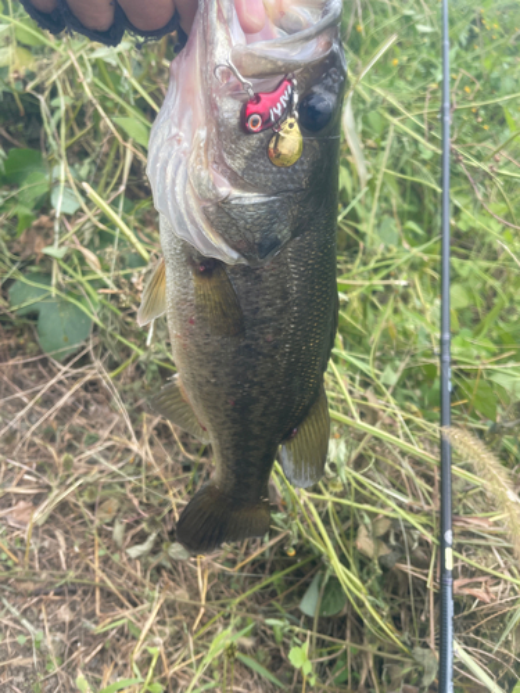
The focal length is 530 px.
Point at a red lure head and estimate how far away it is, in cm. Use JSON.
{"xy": [268, 107], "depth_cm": 23.0}
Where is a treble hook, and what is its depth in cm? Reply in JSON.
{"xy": [236, 74], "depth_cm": 21.8}
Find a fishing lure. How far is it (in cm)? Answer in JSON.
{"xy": [273, 118], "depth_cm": 23.3}
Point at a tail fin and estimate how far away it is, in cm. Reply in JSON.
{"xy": [221, 520], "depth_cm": 33.0}
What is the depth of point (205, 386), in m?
0.297
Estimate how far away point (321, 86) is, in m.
0.240
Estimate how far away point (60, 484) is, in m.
0.436
